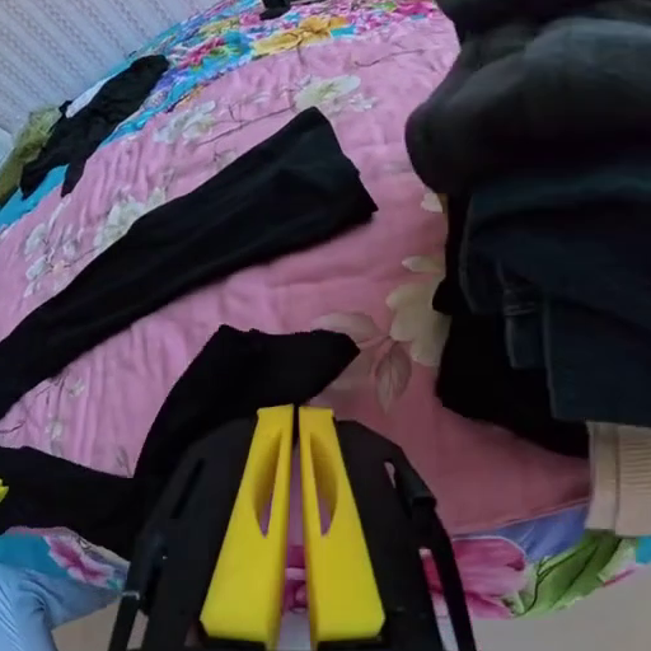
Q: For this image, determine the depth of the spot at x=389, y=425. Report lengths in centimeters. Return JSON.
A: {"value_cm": 25.2}
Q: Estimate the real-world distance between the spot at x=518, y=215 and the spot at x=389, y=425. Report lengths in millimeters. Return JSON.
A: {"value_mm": 181}
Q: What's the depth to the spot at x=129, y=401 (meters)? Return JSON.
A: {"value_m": 0.340}
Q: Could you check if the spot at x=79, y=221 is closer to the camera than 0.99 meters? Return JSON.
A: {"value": true}
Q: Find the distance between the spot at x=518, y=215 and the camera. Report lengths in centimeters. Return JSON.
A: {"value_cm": 10.8}
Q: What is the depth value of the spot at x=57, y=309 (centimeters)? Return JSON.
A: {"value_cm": 45.7}
